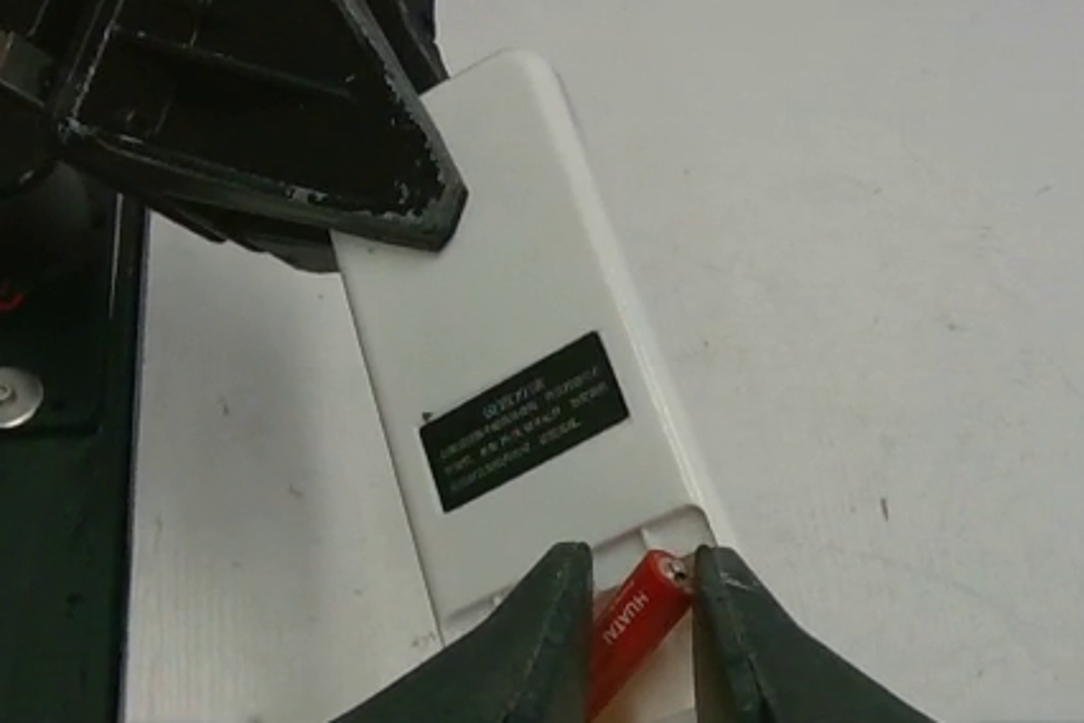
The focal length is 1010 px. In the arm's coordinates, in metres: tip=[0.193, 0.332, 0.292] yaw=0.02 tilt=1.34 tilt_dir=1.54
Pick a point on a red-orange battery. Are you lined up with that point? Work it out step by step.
Red-orange battery: pixel (650, 602)
Going straight down, the gripper lands at: (630, 584)
Offset right in the image ≈ 0.003 m
Offset up in the image ≈ -0.003 m
Image right, in the arm's axes = (cos(yaw), sin(yaw)) = (cos(0.02), sin(0.02)) = (1.000, 0.020)
Image up, in the arm's axes = (-sin(yaw), cos(yaw)) = (-0.020, 1.000)
Move = offset right × image right + offset up × image up = 0.003 × (1.000, 0.020) + (-0.003) × (-0.020, 1.000) = (0.003, -0.003) m
Goal = tip + move = (0.193, 0.332) + (0.003, -0.003) = (0.196, 0.329) m
Distance to move = √(0.003² + (-0.003)²) = 0.004 m
Lined up (within 0.02 m)? 0.004 < 0.02, so yes
